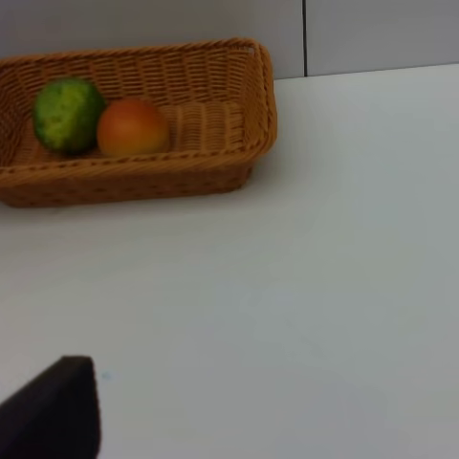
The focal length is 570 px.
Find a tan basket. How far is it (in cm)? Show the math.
Position in the image: (229, 106)
Edge pixels: (115, 50), (127, 200)
Apparent span = √((127 − 115)² + (200 − 50)²) = 150 px
Physical span ≈ 14.9 cm
Depth = focal length × physical span / apparent span = 570 × 14.9 / 150 = 56.6 cm
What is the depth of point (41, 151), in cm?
56.2
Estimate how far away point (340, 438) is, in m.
0.36
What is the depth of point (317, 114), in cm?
58.9
